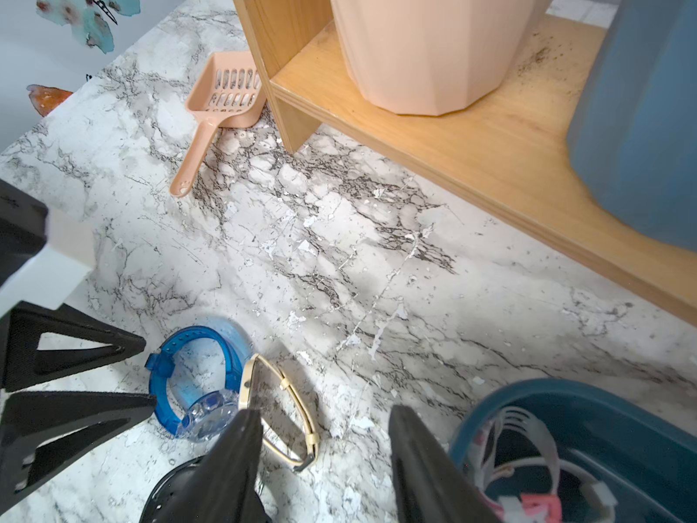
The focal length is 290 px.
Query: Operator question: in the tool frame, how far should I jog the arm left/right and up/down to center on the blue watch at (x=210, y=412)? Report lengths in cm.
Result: Shift 6.7 cm left and 7.5 cm down.
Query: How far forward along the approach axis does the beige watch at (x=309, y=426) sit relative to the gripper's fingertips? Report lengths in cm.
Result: About 6.1 cm along the axis.
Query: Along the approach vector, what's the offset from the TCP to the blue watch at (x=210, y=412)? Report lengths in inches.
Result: About 2.4 in.
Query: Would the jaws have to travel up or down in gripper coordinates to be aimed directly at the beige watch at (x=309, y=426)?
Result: The gripper should go down.
